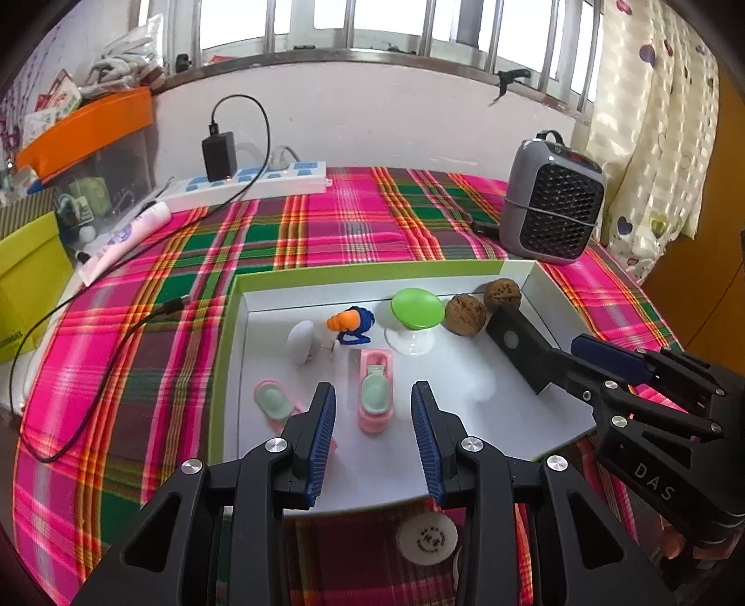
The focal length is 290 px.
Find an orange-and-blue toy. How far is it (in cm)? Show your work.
Position in the image: (353, 322)
Endpoints: (326, 325), (373, 325)
Size in pixels = 373 - 326 = 47 px
Real size ~ 3.0 cm
Distance from the camera = focal length * real size / size in pixels = 290 * 3.0 / 47 = 18.5 cm
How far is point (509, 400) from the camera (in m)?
0.165
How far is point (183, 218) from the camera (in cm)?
30.4
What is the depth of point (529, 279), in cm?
22.8
